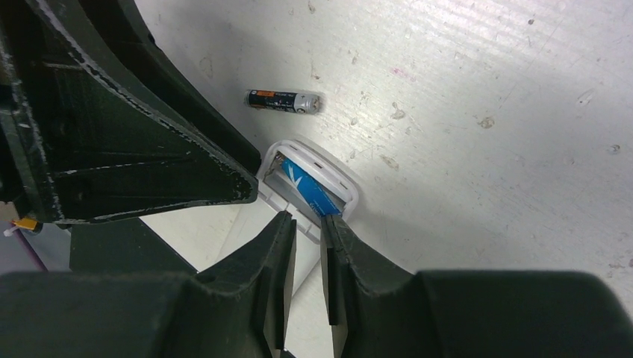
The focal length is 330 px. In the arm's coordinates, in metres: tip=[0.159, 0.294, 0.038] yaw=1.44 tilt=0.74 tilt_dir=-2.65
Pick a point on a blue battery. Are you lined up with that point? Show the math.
Blue battery: pixel (313, 193)
Going straight down, the gripper lands at: (327, 203)
Error right in the image ~ -0.008 m
Error up in the image ~ 0.004 m
Image right, in the arm's axes = (cos(yaw), sin(yaw)) = (cos(1.44), sin(1.44)) = (0.130, 0.991)
Image up, in the arm's axes = (-sin(yaw), cos(yaw)) = (-0.991, 0.130)
Move = error right * image right + error up * image up = -0.008 * (0.130, 0.991) + 0.004 * (-0.991, 0.130) = (-0.005, -0.007) m
Target = tip + move = (0.159, 0.294) + (-0.005, -0.007) = (0.154, 0.287) m
Length of the move = sqrt((-0.005)**2 + (-0.007)**2) = 0.009 m
Lined up (within 0.02 m)? 0.009 < 0.02, so yes
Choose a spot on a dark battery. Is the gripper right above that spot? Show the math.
Dark battery: pixel (291, 102)
Going straight down, the gripper lands at: (327, 203)
Error right in the image ~ -0.021 m
Error up in the image ~ 0.050 m
Image right, in the arm's axes = (cos(yaw), sin(yaw)) = (cos(1.44), sin(1.44)) = (0.130, 0.991)
Image up, in the arm's axes = (-sin(yaw), cos(yaw)) = (-0.991, 0.130)
Move = error right * image right + error up * image up = -0.021 * (0.130, 0.991) + 0.050 * (-0.991, 0.130) = (-0.052, -0.014) m
Target = tip + move = (0.159, 0.294) + (-0.052, -0.014) = (0.107, 0.280) m
Length of the move = sqrt((-0.052)**2 + (-0.014)**2) = 0.054 m
Lined up (within 0.02 m)? 0.054 >= 0.02, so no
